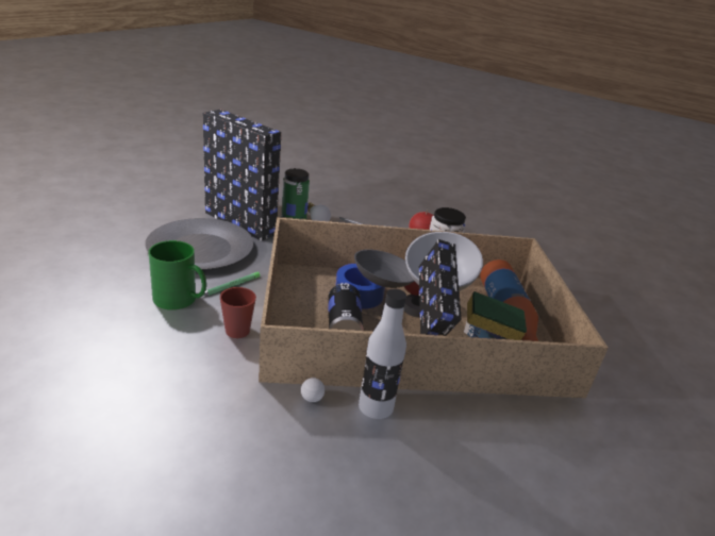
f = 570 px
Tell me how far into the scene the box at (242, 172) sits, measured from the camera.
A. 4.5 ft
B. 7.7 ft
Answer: A
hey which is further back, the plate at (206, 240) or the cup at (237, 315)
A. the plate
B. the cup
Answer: A
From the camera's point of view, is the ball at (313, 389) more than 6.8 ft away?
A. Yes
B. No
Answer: B
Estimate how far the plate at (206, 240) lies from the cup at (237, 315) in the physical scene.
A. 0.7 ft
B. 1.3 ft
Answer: B
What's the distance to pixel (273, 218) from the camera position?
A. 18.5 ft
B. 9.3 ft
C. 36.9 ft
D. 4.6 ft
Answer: D
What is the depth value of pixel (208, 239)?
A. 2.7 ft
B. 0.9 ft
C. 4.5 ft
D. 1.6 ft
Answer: C
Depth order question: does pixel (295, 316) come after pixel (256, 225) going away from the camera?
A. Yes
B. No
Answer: B
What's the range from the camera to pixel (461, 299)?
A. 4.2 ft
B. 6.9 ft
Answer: A
